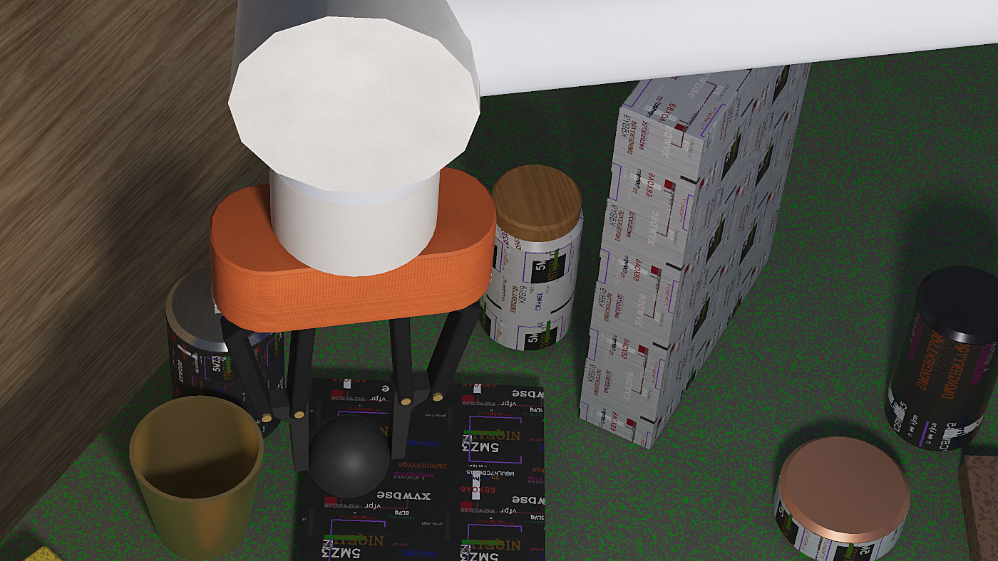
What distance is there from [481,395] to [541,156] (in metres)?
0.250

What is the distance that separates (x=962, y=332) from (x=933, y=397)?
6.4 cm

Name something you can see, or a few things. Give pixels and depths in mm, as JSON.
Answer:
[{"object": "jar", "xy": [533, 258], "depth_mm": 1519}, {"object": "can", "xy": [841, 500], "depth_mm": 1487}]

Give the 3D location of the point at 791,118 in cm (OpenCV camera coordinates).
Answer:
(19.3, -10.7, 153.4)

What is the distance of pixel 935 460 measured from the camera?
61.28 inches

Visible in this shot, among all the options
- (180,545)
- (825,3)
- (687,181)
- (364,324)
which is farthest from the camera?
(364,324)

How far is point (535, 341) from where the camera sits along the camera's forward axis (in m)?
1.585

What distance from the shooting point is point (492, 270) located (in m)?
1.547

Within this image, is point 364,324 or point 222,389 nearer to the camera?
point 222,389

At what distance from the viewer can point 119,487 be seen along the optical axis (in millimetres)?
1505

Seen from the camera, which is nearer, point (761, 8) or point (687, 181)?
point (761, 8)

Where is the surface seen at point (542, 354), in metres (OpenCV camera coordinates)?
(0.030, 0.051, 1.598)

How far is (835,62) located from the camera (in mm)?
1806

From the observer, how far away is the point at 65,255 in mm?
1732

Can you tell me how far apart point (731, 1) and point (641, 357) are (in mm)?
655

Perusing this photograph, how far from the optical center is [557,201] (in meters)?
1.517

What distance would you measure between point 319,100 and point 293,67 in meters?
0.018

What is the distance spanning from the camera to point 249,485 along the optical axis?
4.668ft
